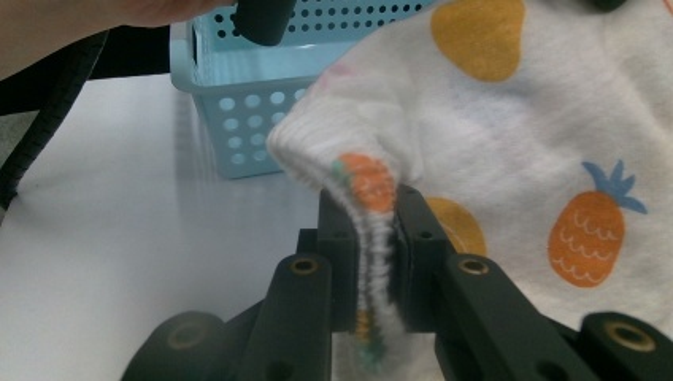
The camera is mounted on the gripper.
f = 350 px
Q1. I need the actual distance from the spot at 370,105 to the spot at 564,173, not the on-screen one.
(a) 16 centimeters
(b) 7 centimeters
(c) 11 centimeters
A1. b

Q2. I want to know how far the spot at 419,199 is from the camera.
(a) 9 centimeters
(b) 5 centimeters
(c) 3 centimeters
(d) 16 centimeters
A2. a

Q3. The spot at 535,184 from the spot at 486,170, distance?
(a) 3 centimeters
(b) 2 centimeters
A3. b

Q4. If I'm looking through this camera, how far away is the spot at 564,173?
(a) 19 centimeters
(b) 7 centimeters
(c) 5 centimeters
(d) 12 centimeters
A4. d

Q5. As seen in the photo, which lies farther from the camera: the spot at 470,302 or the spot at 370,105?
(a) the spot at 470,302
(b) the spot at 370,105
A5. b

